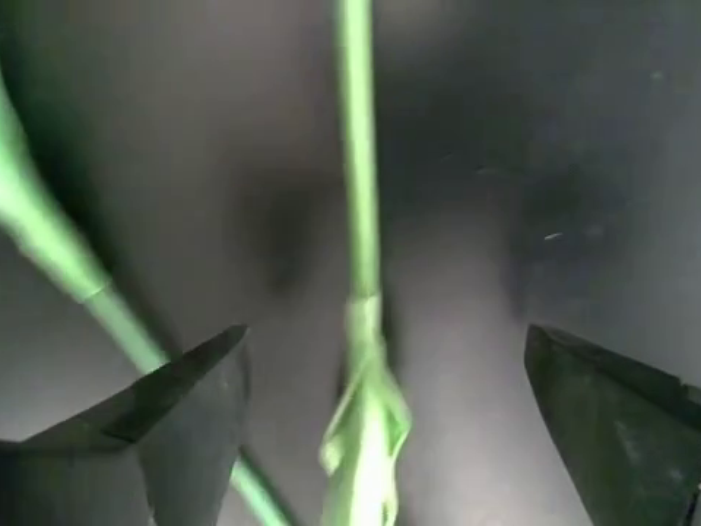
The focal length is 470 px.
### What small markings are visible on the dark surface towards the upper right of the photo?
Small pale specks

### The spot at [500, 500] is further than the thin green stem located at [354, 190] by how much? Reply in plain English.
About 34 millimeters.

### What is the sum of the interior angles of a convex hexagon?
720 degrees

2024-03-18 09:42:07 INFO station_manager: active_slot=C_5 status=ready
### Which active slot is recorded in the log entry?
C_5

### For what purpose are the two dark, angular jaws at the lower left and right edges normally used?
They are normally used to grasp and hold objects.

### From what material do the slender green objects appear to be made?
Apparently plastic

